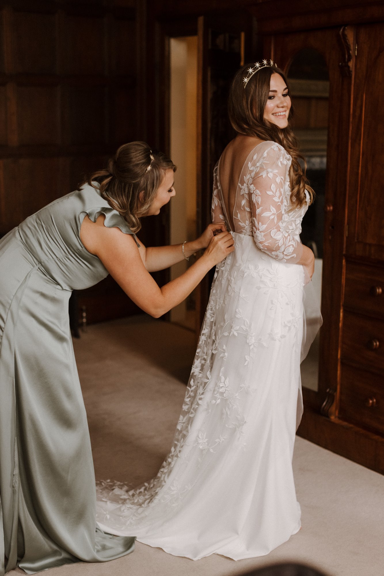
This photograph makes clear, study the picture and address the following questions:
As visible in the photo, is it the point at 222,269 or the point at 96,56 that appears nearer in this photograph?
the point at 222,269

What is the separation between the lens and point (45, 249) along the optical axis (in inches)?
82.8

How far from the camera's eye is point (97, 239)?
2061 mm

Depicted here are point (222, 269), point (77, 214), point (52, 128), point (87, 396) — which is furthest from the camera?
point (52, 128)

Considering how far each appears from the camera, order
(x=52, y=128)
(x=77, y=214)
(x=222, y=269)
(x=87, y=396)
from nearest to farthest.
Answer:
(x=77, y=214)
(x=222, y=269)
(x=87, y=396)
(x=52, y=128)

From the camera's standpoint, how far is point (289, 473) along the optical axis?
7.79ft

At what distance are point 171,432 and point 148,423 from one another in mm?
177

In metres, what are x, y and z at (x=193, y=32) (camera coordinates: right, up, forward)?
(0.01, 1.91, 4.75)

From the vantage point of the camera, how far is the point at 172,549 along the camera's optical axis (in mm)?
2334

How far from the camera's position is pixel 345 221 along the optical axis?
292 cm

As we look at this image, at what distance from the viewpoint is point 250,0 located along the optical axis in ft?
10.0

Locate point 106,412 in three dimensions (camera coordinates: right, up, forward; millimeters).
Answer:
(-490, -711, 3631)

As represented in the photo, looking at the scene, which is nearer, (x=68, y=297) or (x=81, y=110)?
(x=68, y=297)

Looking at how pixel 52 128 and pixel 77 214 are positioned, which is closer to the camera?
pixel 77 214

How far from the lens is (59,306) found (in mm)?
2146

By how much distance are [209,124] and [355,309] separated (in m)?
1.49

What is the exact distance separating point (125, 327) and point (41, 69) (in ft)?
6.88

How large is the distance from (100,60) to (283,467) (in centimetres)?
375

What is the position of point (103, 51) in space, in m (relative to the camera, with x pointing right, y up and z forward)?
(-0.70, 1.86, 5.00)

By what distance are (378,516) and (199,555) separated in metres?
0.79

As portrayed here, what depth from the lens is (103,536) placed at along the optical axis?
7.76 feet

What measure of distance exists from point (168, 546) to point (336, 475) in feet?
3.06

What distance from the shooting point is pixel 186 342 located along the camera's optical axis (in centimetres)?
485
